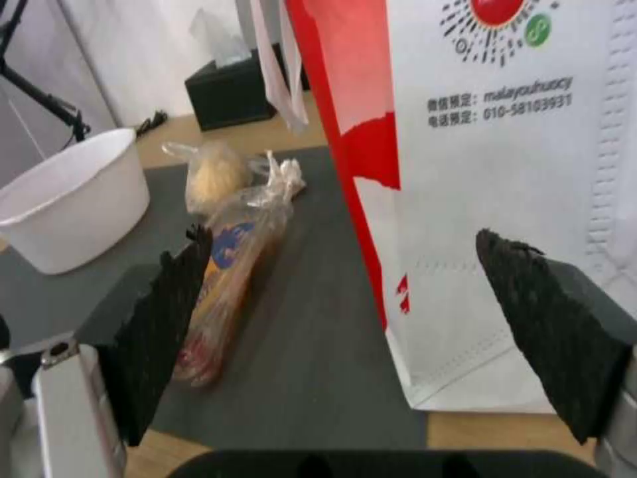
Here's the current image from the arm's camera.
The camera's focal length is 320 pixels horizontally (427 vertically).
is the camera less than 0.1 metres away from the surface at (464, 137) No.
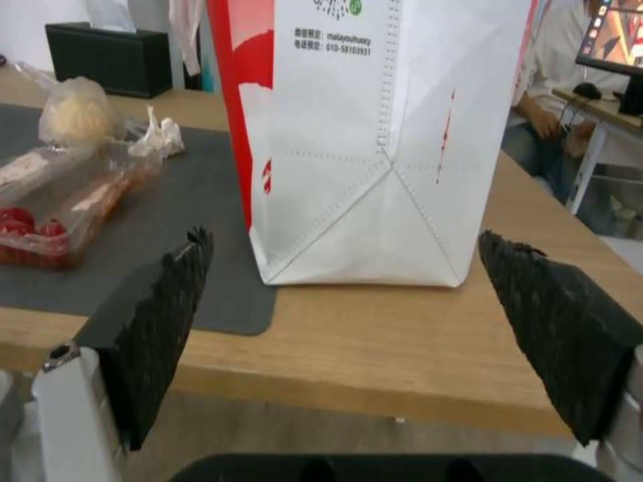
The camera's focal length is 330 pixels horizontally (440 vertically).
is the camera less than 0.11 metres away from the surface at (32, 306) No.
